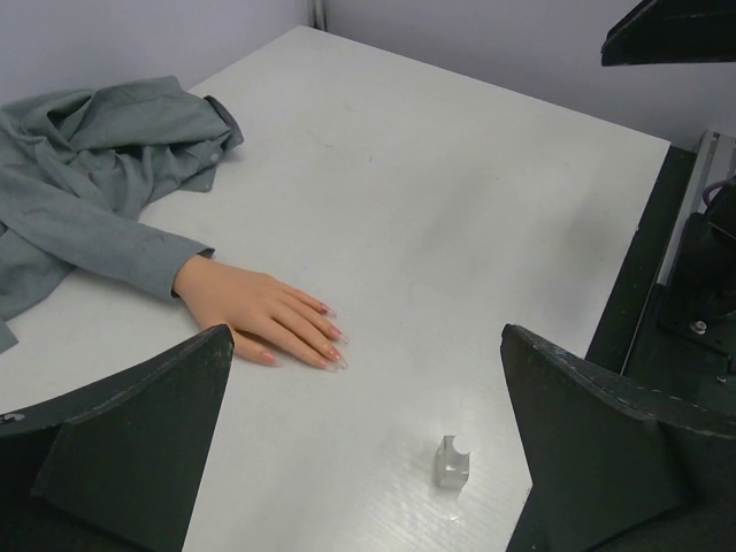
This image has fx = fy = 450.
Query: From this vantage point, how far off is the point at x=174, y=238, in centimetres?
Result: roughly 47.3 centimetres
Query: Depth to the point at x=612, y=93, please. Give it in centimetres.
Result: roughly 70.4 centimetres
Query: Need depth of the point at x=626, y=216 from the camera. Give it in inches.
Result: roughly 22.2 inches
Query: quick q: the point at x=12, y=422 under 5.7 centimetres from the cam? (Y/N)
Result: N
